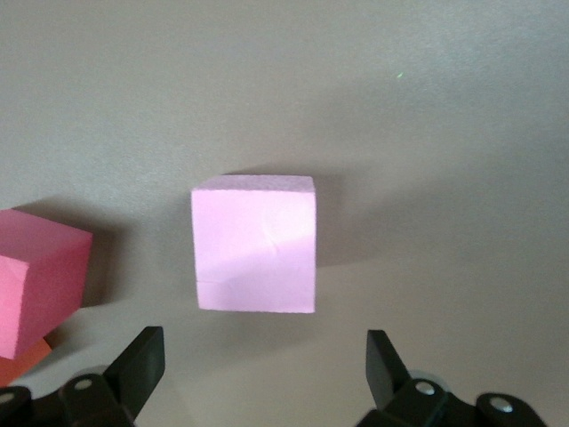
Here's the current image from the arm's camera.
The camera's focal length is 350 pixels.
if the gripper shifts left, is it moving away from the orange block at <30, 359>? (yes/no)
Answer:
no
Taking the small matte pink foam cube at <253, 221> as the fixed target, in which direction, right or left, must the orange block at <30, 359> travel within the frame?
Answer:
right
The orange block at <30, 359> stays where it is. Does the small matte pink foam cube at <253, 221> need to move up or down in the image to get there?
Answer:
down
